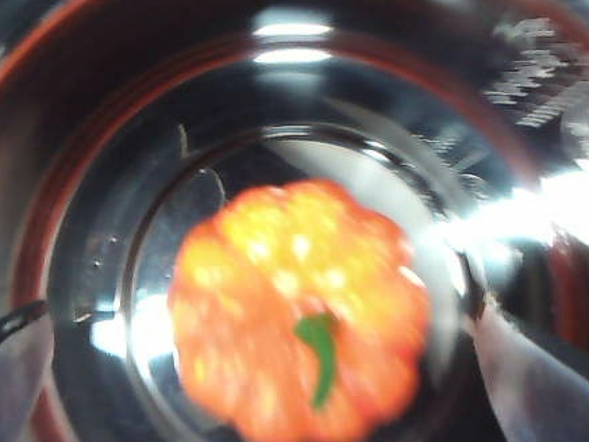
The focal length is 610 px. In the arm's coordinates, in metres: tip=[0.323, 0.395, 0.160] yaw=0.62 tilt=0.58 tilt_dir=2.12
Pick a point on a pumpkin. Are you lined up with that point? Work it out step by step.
Pumpkin: pixel (296, 310)
Spot straight below the gripper: (260, 319)
Offset right in the image ≈ 0.009 m
Offset up in the image ≈ 0.002 m
Image right, in the arm's axes = (cos(yaw), sin(yaw)) = (cos(0.62), sin(0.62)) = (0.814, 0.581)
Image up, in the arm's axes = (-sin(yaw), cos(yaw)) = (-0.581, 0.814)
Move = offset right · image right + offset up · image up = 0.009 · (0.814, 0.581) + 0.002 · (-0.581, 0.814) = (0.006, 0.007) m
New position = tip + move = (0.323, 0.395) + (0.006, 0.007) = (0.329, 0.402) m
Length of the move = √(0.006² + 0.007²) = 0.009 m
Lined up (within 0.02 m)? 0.009 < 0.02, so yes
